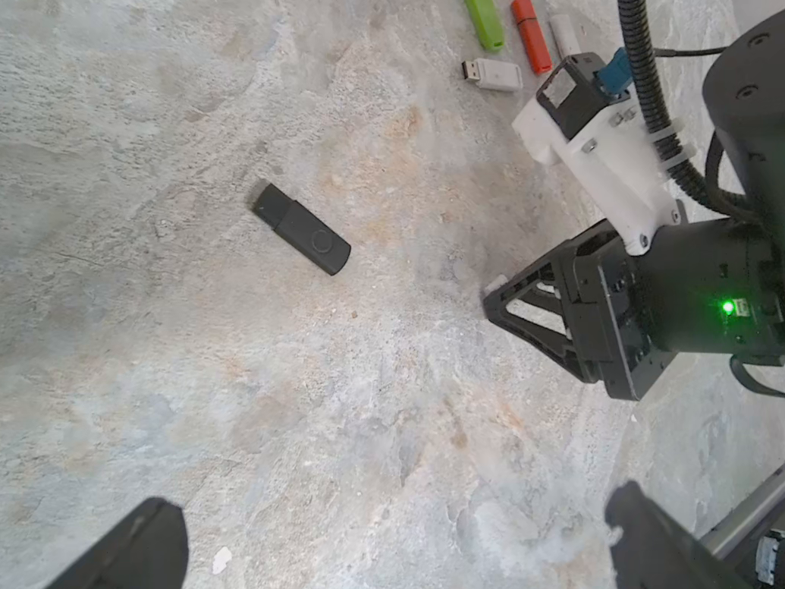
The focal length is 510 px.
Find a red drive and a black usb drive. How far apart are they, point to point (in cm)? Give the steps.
Red drive: at (530, 35), depth ≈ 38.2 cm
Black usb drive: at (301, 228), depth ≈ 25.2 cm
Difference in the image plane ≈ 20.0 cm
Depth difference = 38.2 − 25.2 = 13.0 cm
Straight-line distance = √(difference in the image plane² + depth difference²) = √(20.0² + 13.0²) = 23.9 cm
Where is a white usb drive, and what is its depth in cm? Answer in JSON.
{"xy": [492, 73], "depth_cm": 35.0}
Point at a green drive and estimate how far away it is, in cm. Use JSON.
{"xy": [479, 8], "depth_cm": 35.4}
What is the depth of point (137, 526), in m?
0.083
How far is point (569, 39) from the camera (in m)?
0.409
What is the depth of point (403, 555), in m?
0.254
